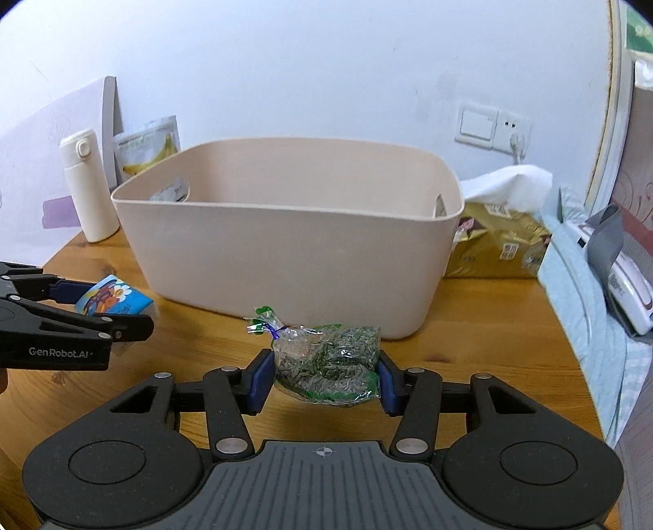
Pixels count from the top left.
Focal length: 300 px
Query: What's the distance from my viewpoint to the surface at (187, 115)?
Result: 0.559 meters
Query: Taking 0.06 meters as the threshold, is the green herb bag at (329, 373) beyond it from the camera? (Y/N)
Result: Y
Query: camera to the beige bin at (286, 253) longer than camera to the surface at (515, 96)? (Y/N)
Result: N
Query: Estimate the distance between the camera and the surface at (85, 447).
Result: 0.045 meters
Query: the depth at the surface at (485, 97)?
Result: 0.460 meters
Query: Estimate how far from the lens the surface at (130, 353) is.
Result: 0.231 meters
